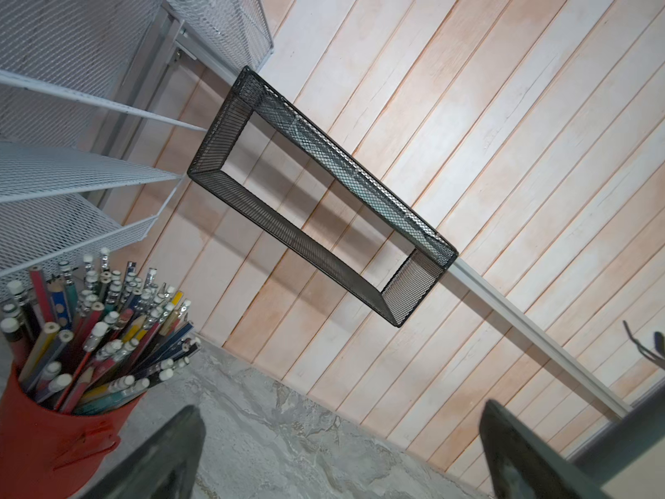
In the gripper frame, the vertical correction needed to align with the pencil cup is 12.5 centimeters down.
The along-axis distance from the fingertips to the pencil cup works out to 5.9 centimeters.
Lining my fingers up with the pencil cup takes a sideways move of 22.2 centimeters to the left.
